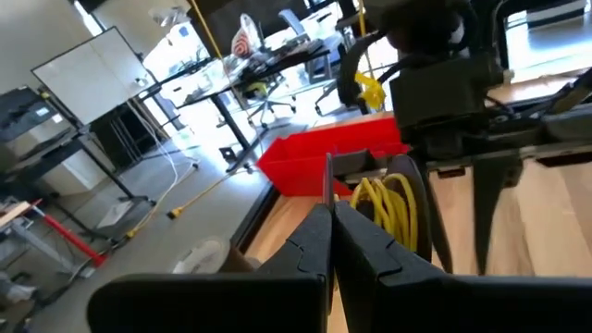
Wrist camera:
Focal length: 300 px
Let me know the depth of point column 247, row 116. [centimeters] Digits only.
355.6

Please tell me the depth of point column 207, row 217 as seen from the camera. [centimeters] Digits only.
250.8

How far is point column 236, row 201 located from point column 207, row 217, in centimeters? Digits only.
27.6

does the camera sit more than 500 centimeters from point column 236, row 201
no

